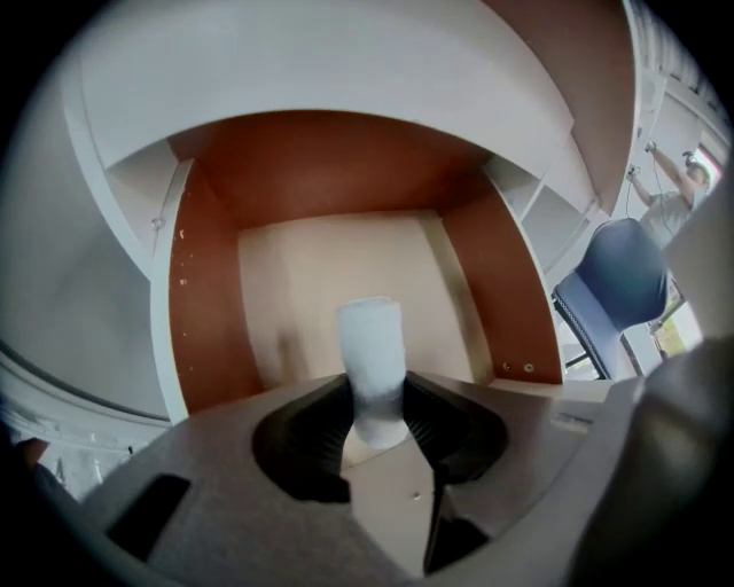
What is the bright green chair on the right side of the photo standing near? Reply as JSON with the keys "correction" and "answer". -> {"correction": "The chair is blue, not bright green.", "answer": "It is near a white piece of furniture with reddish-brown inner surfaces."}
Need depth of the spot at pixel (345, 327) from the camera. -> 8.5 centimeters
What is the depth value of the drawer located at (209, 300)? -> 9.0 centimeters
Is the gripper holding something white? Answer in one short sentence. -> Yes, a white object is held between its fingers.
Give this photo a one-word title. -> Gripping
